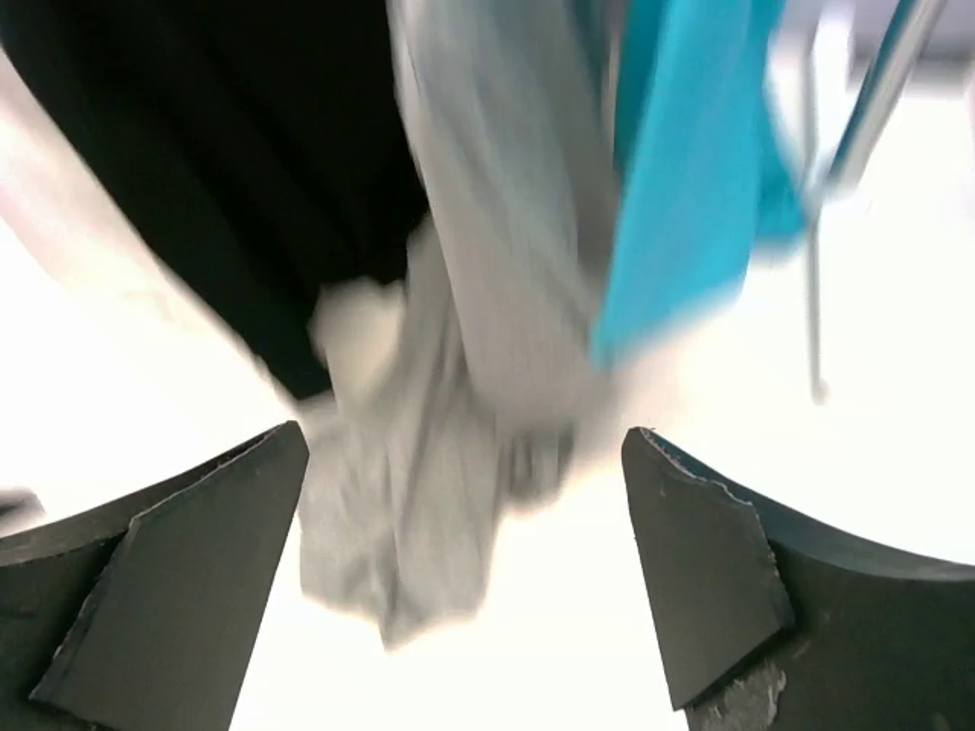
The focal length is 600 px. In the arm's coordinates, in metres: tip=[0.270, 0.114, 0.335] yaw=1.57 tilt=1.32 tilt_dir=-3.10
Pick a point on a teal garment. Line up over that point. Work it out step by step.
Teal garment: at (709, 189)
Going straight down, the gripper lands at: (559, 577)
Gap right in the picture ~ 0.082 m
Gap up in the picture ~ 0.109 m
Picture right, in the arm's axes = (cos(yaw), sin(yaw)) = (cos(1.57), sin(1.57)) = (0.001, 1.000)
Picture up, in the arm's axes = (-sin(yaw), cos(yaw)) = (-1.000, 0.001)
Move = gap right * picture right + gap up * picture up = 0.082 * (0.001, 1.000) + 0.109 * (-1.000, 0.001) = (-0.109, 0.082) m
New position = tip + move = (0.270, 0.114) + (-0.109, 0.082) = (0.161, 0.196) m
Distance to move = sqrt((-0.109)**2 + 0.082**2) = 0.136 m
Lined up before the move (within 0.02 m)? 0.136 >= 0.02, so no
